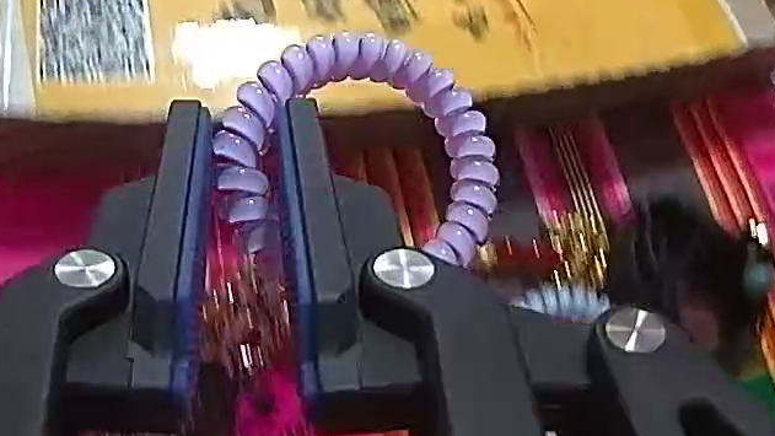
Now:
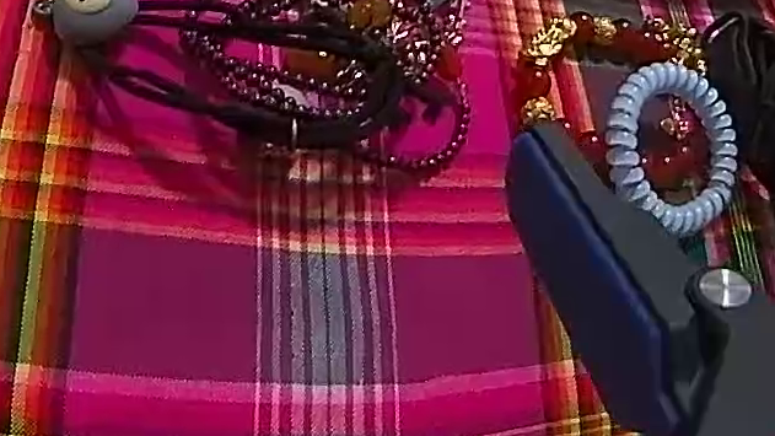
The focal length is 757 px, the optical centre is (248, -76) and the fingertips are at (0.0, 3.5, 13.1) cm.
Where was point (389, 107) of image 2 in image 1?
[222, 412]
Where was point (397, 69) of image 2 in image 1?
[225, 378]
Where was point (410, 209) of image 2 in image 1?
out of view
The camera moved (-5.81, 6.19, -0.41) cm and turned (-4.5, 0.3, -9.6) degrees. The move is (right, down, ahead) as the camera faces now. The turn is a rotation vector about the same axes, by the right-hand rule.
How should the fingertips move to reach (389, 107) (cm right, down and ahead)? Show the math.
In image 1: (222, 412)
Lens distortion: too large to triangulate
Depth by eye ≈ 16.4 cm
Right of the camera ≈ 3.2 cm
Down from the camera ≈ 4.1 cm
From the fingertips = (right, down, depth) - fingertips = (3.2, 4.1, 16.4) - (0.0, 3.5, 13.1) = (3.2, 0.6, 3.3) cm
Is that point where the fingertips would close? no
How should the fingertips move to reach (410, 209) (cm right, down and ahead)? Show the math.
In image 1: out of view, so can't triangulate
Depth by eye ≈ 17.2 cm
Right of the camera ≈ 3.9 cm
Down from the camera ≈ 6.9 cm
From the fingertips = (right, down, depth) - fingertips = (3.9, 6.9, 17.2) - (0.0, 3.5, 13.1) = (3.9, 3.4, 4.1) cm
Is that point where the fingertips would close? no
